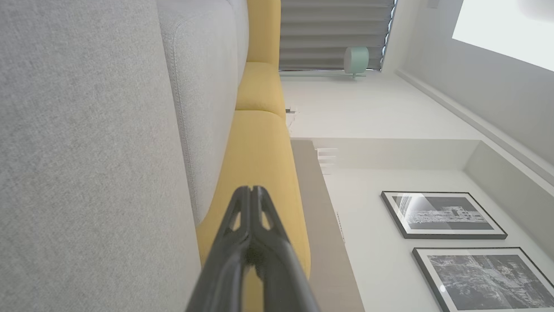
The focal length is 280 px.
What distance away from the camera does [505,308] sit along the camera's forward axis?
125.8cm

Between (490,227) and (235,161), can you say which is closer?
(235,161)

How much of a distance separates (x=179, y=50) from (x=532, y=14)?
2.67 meters

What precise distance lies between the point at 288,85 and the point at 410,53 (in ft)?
5.67

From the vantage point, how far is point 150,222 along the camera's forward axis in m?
0.28

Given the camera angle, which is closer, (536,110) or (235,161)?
(235,161)

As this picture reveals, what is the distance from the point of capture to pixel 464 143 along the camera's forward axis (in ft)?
7.24

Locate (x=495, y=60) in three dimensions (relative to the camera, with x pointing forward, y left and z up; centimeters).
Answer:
(242.0, -180.4, 78.8)

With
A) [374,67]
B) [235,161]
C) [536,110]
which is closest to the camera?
[235,161]

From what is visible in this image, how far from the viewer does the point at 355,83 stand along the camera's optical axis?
3.42m

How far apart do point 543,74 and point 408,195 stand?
1.27 m

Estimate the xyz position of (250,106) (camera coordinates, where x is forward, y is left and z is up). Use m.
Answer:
(1.770, 0.172, 0.316)

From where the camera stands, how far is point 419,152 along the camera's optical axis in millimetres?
2226

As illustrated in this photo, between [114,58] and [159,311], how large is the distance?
0.28 metres

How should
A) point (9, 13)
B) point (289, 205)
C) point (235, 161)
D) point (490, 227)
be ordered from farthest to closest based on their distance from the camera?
1. point (490, 227)
2. point (235, 161)
3. point (289, 205)
4. point (9, 13)

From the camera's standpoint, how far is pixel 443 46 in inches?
121.60

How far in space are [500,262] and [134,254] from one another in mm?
1885

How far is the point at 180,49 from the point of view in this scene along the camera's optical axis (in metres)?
0.55

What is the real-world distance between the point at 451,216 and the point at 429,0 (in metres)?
2.74

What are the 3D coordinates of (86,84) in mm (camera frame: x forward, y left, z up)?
(183, 135, 52)

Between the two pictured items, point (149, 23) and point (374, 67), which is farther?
point (374, 67)

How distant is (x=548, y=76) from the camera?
198.8 centimetres

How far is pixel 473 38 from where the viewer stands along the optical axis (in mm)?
2630
